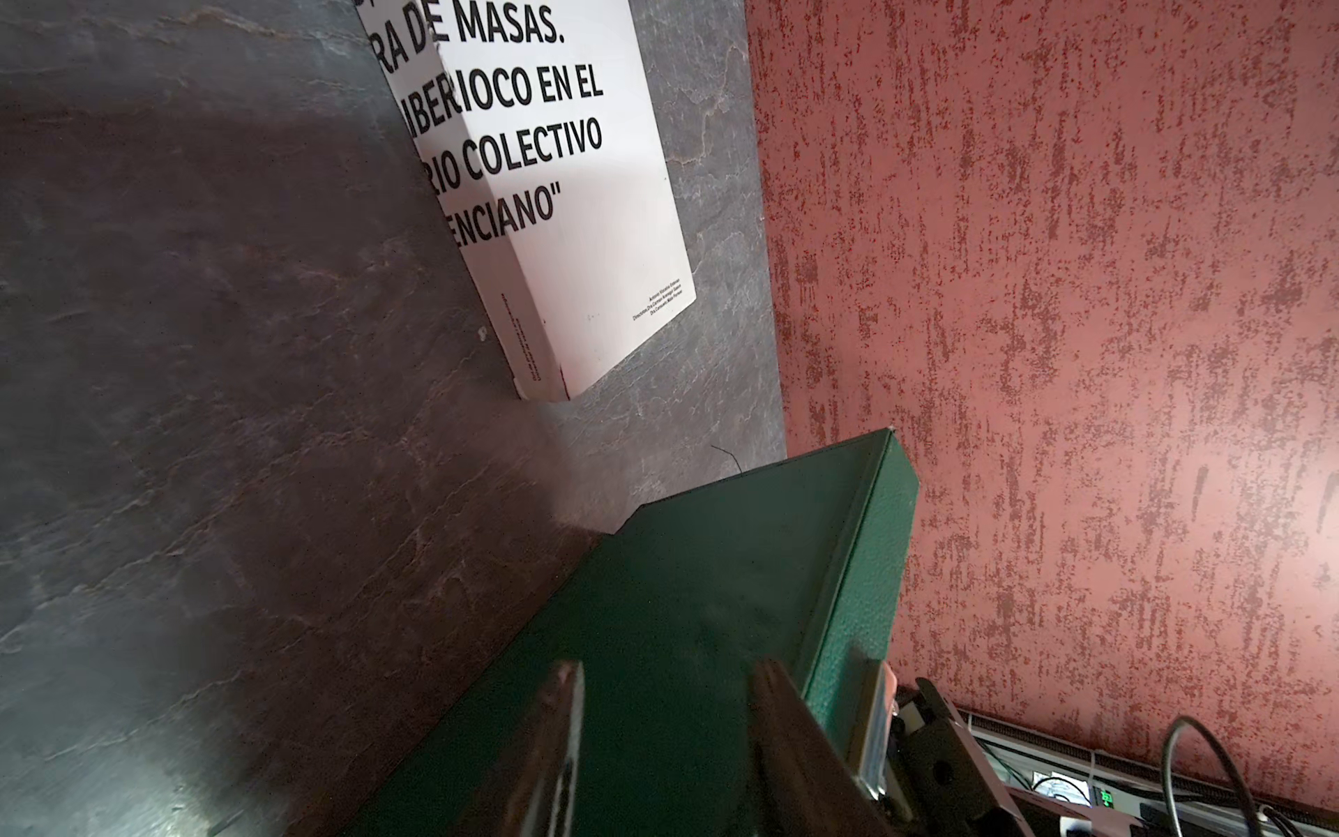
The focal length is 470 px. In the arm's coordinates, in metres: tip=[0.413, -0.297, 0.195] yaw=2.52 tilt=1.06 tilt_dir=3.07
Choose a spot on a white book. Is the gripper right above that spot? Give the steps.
White book: at (518, 82)
Spot straight below the gripper: (302, 547)
Error right in the image ≈ 0.073 m
Error up in the image ≈ 0.205 m
Image right, in the arm's axes = (cos(yaw), sin(yaw)) = (cos(2.52), sin(2.52)) = (-0.813, 0.582)
Image up, in the arm's axes = (-sin(yaw), cos(yaw)) = (-0.582, -0.813)
Move = error right * image right + error up * image up = 0.073 * (-0.813, 0.582) + 0.205 * (-0.582, -0.813) = (-0.179, -0.124) m
Goal = tip + move = (0.413, -0.297) + (-0.179, -0.124) = (0.234, -0.421) m
Distance to move = sqrt((-0.179)^2 + (-0.124)^2) = 0.218 m
Lined up (within 0.02 m)? 0.218 >= 0.02, so no
